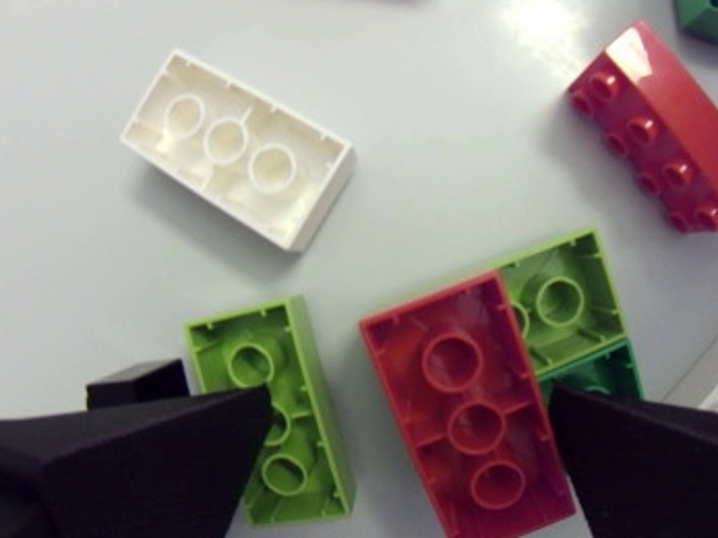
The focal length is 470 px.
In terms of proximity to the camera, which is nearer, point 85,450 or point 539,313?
point 85,450

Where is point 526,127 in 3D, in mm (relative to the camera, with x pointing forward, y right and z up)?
(132, 50, 43)

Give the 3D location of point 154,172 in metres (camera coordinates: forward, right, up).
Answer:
(0.145, -0.069, 0.032)

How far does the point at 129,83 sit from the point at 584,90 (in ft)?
0.495

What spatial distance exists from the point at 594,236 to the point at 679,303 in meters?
0.053

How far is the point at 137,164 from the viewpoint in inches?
5.73

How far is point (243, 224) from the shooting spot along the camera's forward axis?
0.465 feet

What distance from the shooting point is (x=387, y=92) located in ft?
0.446

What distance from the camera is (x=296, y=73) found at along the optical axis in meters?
0.139

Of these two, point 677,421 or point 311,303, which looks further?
point 311,303

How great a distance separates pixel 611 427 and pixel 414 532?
90mm

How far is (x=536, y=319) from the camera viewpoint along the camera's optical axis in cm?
11.6

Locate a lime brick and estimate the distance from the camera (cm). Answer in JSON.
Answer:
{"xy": [282, 402], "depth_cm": 12.5}

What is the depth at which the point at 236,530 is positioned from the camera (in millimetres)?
146

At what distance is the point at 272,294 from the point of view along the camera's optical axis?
0.465 feet

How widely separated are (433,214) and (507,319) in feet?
0.158

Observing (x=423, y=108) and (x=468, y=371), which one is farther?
(x=423, y=108)

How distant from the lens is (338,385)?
14.0 cm

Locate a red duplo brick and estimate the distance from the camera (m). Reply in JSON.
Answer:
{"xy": [466, 412], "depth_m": 0.103}
